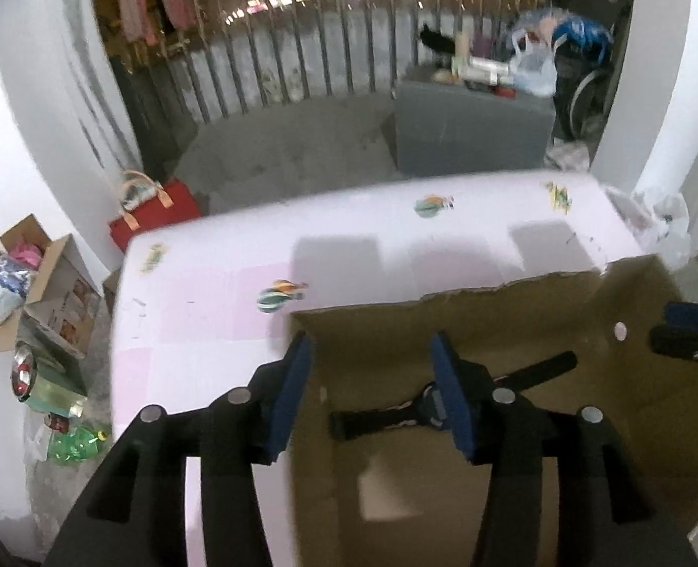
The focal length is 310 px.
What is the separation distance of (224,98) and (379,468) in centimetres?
227.7

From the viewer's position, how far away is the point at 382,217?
0.39m

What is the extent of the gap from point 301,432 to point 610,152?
1.50 meters

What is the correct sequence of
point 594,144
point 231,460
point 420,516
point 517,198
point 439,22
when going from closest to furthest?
point 231,460 → point 420,516 → point 517,198 → point 594,144 → point 439,22

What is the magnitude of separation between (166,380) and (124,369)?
3.04 inches

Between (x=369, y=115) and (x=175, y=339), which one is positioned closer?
(x=175, y=339)

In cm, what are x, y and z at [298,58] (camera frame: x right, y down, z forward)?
(-36.2, -145.3, 161.4)

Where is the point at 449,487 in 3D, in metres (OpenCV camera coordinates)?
(0.077, 0.167, 0.201)

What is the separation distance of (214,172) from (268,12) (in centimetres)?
109.3

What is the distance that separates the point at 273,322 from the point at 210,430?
258 mm

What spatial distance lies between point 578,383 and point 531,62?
3.689ft

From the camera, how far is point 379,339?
0.21 metres

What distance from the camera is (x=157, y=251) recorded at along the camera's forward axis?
1.348 ft

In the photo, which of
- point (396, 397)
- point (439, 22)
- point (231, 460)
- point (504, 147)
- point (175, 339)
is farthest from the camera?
point (439, 22)

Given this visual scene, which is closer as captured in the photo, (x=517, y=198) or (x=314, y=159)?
(x=517, y=198)

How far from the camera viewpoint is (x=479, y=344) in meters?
0.24

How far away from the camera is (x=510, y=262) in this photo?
0.33 metres

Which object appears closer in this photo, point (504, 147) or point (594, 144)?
point (504, 147)

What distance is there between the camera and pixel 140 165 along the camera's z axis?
3.236 feet

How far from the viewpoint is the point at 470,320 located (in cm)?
20.6

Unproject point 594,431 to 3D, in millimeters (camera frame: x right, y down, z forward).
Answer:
(61, 40, 54)

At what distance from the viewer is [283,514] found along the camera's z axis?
0.678ft

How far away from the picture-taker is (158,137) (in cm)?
159.7
